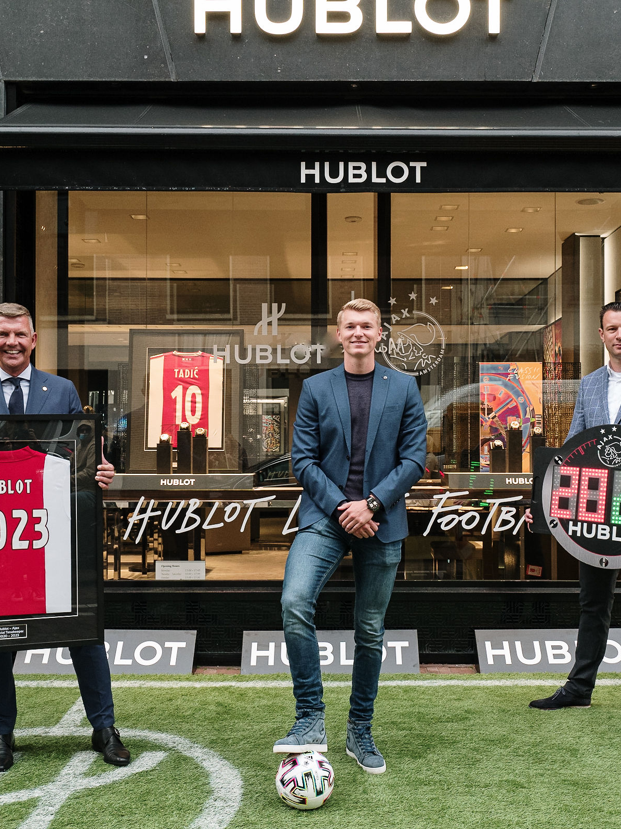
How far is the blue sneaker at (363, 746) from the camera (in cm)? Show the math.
Edges: (350, 718), (371, 773)
True size parallel to the image plane ≈ 25.0 cm
Apparent size = √((371 − 350)² + (773 − 718)²) = 59 px
Focal length ≈ 1030 px
Distance = focal length × true size ÷ apparent size = 1030 × 25.0 ÷ 59 = 436.4 cm
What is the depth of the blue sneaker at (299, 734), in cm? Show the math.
Edges: (272, 747), (327, 747)
True size parallel to the image plane ≈ 20.7 cm
Apparent size = 327 − 272 = 55 px
Distance = focal length × true size ÷ apparent size = 1030 × 20.7 ÷ 55 = 387.7 cm
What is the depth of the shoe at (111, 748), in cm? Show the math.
Edges: (101, 729), (120, 766)
True size parallel to the image plane ≈ 17.9 cm
Apparent size = √((120 − 101)² + (766 − 729)²) = 42 px
Distance = focal length × true size ÷ apparent size = 1030 × 17.9 ÷ 42 = 439.0 cm
